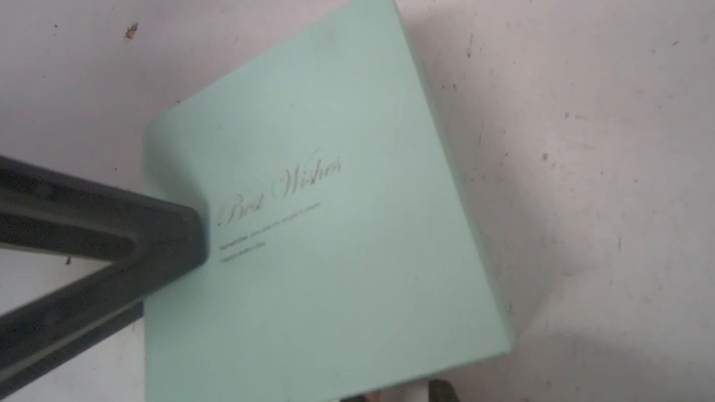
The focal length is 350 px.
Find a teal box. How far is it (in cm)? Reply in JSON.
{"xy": [339, 298], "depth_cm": 8.3}
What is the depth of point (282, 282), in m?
0.089
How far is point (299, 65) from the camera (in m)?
0.106
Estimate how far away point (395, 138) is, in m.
0.088
